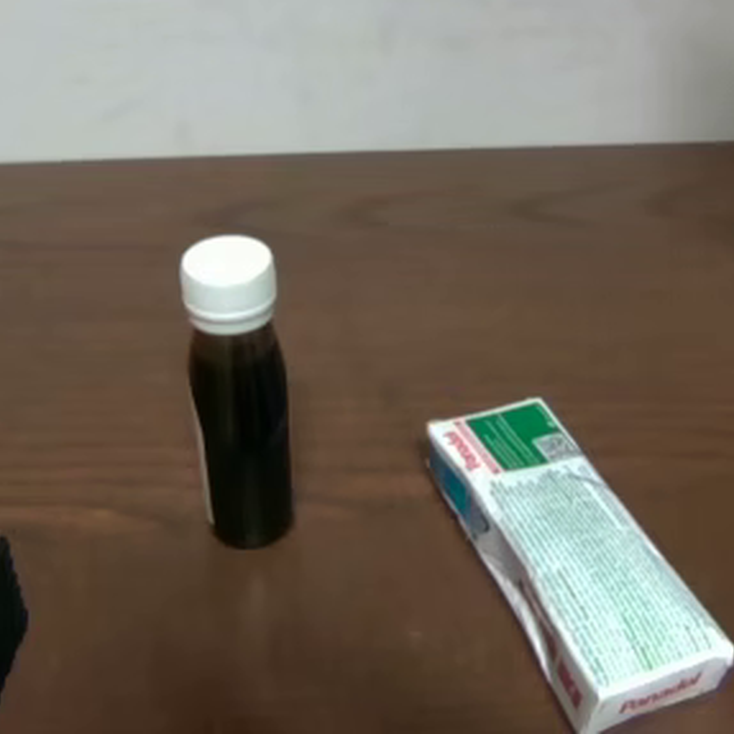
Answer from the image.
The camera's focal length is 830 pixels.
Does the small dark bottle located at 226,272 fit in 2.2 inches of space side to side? Yes.
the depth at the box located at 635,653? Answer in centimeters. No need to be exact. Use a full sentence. The z-distance from the camera to the box located at 635,653 is 24 centimeters.
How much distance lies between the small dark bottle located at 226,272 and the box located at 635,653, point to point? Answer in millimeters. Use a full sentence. The actual distance between the small dark bottle located at 226,272 and the box located at 635,653 is close to 166 millimeters.
